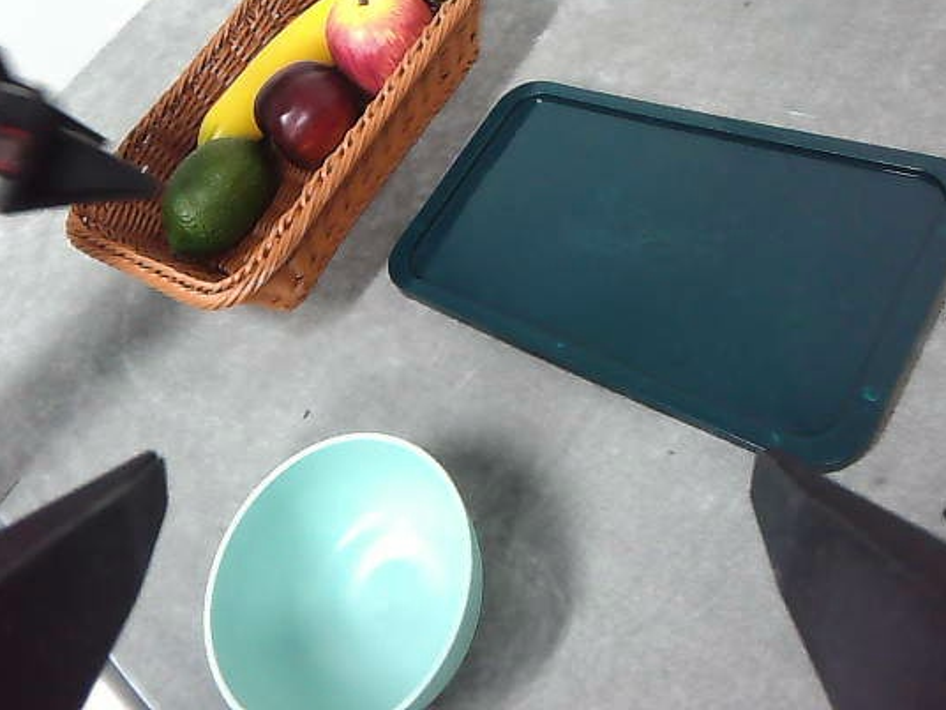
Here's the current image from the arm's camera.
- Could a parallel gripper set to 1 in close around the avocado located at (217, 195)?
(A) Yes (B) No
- (B)
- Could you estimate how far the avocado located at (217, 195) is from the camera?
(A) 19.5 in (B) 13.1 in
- (A)
